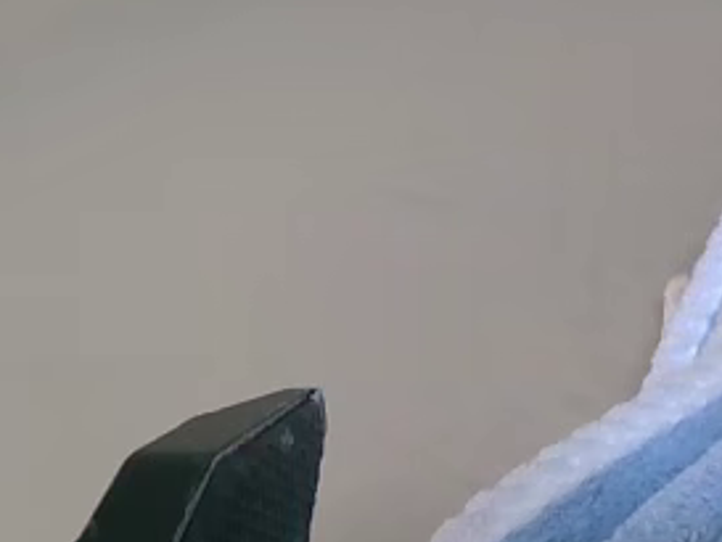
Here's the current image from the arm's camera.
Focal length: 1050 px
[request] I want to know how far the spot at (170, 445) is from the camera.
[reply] 0.084 meters
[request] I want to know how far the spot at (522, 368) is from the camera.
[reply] 0.225 meters
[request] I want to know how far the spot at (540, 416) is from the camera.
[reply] 0.212 meters
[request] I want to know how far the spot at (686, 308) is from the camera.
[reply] 0.211 meters
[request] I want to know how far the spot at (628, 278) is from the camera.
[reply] 0.238 meters
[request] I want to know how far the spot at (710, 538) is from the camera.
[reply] 0.129 meters
